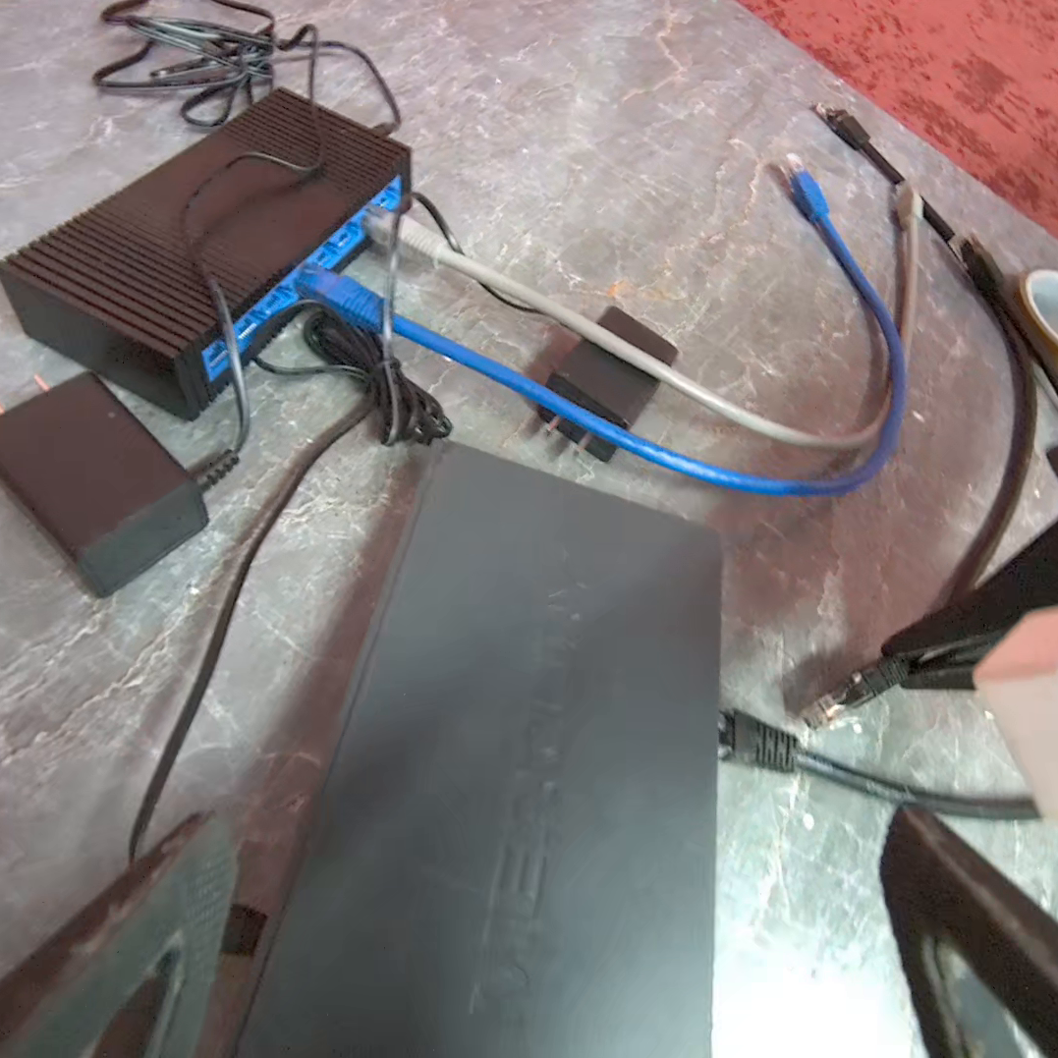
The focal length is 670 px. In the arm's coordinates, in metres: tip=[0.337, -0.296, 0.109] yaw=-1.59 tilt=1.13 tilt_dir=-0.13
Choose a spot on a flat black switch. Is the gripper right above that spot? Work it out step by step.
Flat black switch: pixel (517, 698)
Going straight down, the gripper lands at: (474, 910)
Error right in the picture ~ 0.009 m
Error up in the picture ~ 0.045 m
Picture right, in the arm's axes = (cos(yaw), sin(yaw)) = (cos(-1.59), sin(-1.59)) = (-0.019, -1.000)
Picture up, in the arm's axes = (-sin(yaw), cos(yaw)) = (1.000, -0.019)
Move = error right * picture right + error up * picture up = 0.009 * (-0.019, -1.000) + 0.045 * (1.000, -0.019) = (0.045, -0.010) m
New position = tip + move = (0.337, -0.296) + (0.045, -0.010) = (0.382, -0.306) m
Distance to move = sqrt(0.045**2 + (-0.010)**2) = 0.046 m
Lined up (within 0.02 m)? 0.046 >= 0.02, so no
